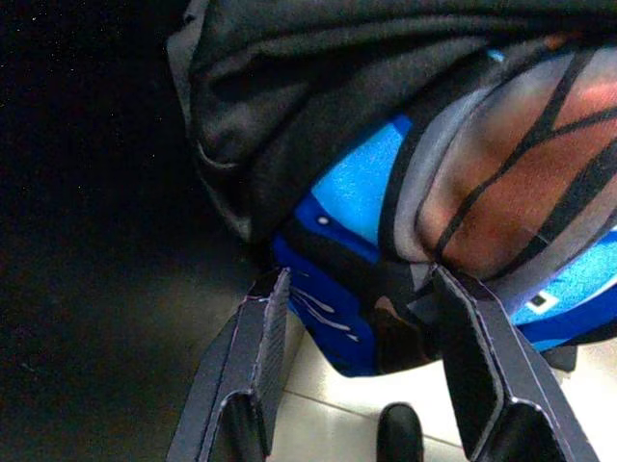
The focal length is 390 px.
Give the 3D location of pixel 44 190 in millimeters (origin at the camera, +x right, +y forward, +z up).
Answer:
(-71, 104, 12)

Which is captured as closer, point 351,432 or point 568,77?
point 568,77

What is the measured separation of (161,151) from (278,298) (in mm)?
80

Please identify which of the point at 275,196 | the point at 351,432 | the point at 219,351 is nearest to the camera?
the point at 219,351

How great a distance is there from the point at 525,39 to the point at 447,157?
30 mm

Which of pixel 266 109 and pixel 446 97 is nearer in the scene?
pixel 446 97

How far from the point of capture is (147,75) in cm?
12.5

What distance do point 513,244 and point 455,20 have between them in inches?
2.16

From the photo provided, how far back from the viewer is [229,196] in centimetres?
16.3

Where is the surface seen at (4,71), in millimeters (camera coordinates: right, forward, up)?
(-67, 85, 36)

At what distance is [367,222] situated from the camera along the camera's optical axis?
12.0cm

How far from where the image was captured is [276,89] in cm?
11.6

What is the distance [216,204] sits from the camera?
17.1 centimetres

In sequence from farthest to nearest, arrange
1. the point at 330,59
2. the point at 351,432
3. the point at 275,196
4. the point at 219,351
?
the point at 351,432, the point at 275,196, the point at 330,59, the point at 219,351

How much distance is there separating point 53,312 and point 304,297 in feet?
0.312

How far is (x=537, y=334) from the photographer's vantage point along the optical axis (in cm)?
12.3

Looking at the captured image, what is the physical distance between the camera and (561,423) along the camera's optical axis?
63 mm

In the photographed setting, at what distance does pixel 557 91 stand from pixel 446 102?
0.075 ft

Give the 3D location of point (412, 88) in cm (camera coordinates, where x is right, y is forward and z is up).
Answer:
(2.4, 9.4, 3.5)

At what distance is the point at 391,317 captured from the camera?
15.1 cm

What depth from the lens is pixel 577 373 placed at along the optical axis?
617 millimetres

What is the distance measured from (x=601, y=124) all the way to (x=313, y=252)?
9.3 centimetres

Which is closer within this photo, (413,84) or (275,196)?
(413,84)
